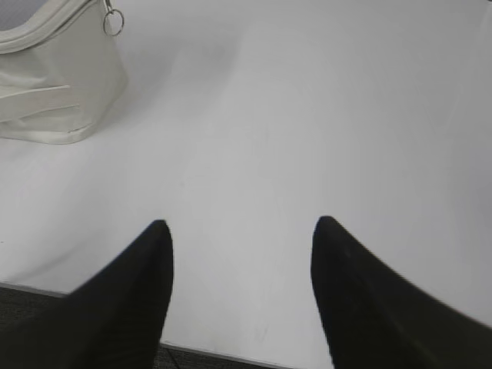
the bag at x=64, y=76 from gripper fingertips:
32 cm
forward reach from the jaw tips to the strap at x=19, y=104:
27 cm
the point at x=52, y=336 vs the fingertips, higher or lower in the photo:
lower
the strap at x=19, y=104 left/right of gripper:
left
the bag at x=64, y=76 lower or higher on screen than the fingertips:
higher
